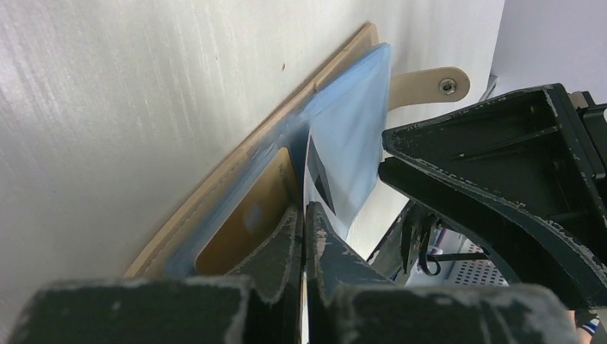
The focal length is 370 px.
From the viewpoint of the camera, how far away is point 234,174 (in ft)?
0.41

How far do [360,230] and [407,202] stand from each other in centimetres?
10.4

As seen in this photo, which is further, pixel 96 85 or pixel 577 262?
pixel 577 262

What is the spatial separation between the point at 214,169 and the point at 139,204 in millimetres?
27

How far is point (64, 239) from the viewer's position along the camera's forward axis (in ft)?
0.28

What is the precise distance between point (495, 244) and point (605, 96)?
497 millimetres

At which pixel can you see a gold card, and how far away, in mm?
(249, 222), 127 mm

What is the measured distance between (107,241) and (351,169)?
4.68 inches

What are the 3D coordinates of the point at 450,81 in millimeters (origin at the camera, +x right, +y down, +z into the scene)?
(84, -52, 210)

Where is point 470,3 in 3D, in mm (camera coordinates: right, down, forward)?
(154, -156, 335)

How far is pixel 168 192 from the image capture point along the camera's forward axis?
0.352 feet

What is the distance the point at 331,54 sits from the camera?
160 mm

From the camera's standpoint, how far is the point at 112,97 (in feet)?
0.28

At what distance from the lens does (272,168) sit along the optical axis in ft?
0.44

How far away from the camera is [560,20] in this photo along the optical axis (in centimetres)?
52.0

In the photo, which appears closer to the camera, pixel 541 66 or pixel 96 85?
pixel 96 85

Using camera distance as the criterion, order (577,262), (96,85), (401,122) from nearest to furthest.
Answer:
(96,85) → (577,262) → (401,122)

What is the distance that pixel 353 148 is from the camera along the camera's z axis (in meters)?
0.18
